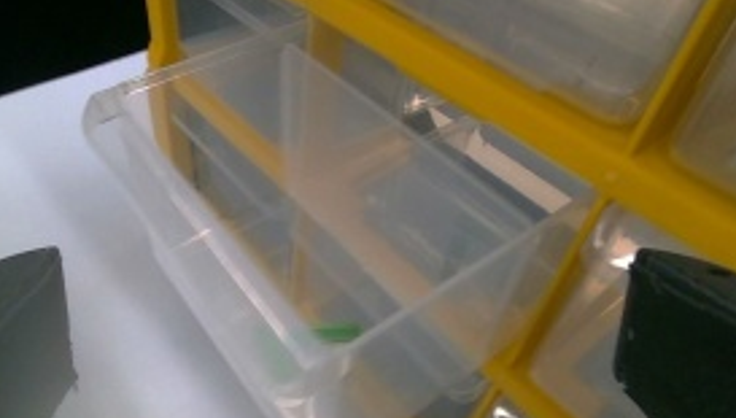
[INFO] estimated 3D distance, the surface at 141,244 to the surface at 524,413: 27.5cm
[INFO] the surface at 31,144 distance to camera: 44.7cm
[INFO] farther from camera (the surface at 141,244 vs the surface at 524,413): the surface at 141,244
